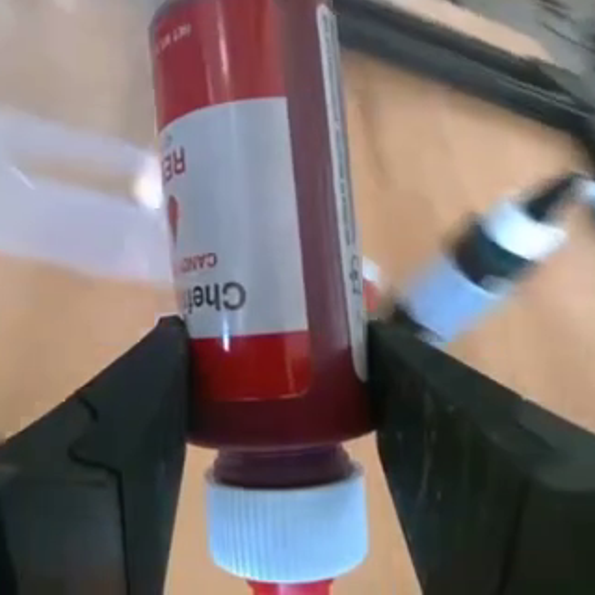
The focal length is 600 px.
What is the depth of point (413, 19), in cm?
55.9
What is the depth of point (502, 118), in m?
0.55
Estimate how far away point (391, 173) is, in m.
0.42
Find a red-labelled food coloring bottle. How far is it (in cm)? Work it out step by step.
Location: (244, 36)
Edge pixels: (176, 296), (361, 276)
Apparent span = sqrt((361 - 176)^2 + (296 - 276)^2) = 186 px
True span: about 3.1 cm
Distance = focal length * true span / apparent span = 600 * 3.1 / 186 = 10.0 cm
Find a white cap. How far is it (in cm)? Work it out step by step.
Location: (285, 532)
Edge pixels: (209, 529), (367, 523)
Apparent span = sqrt((367 - 209)^2 + (529 - 523)^2) = 158 px
True span: about 2.5 cm
Distance = focal length * true span / apparent span = 600 * 2.5 / 158 = 9.5 cm
